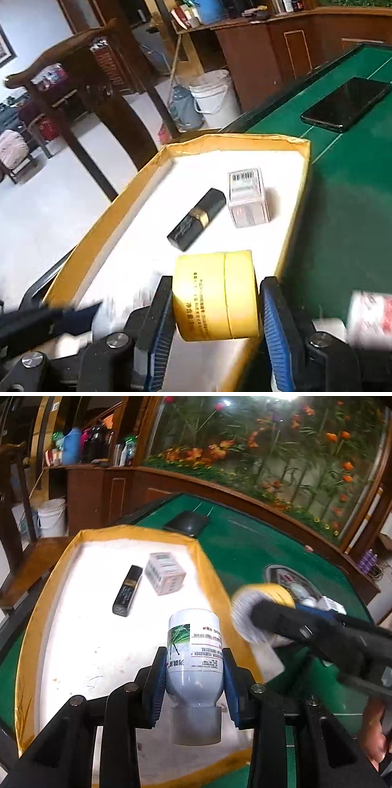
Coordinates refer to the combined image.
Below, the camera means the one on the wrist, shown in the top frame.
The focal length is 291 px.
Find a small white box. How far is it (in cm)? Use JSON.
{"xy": [249, 198], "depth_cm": 25.4}
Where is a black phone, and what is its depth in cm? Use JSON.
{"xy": [348, 103], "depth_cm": 36.7}
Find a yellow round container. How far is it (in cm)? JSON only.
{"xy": [216, 301], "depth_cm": 10.7}
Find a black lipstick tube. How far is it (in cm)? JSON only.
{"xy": [197, 219], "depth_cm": 27.7}
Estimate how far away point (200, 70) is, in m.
2.048
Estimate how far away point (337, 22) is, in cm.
108.7
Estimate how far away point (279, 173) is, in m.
0.309
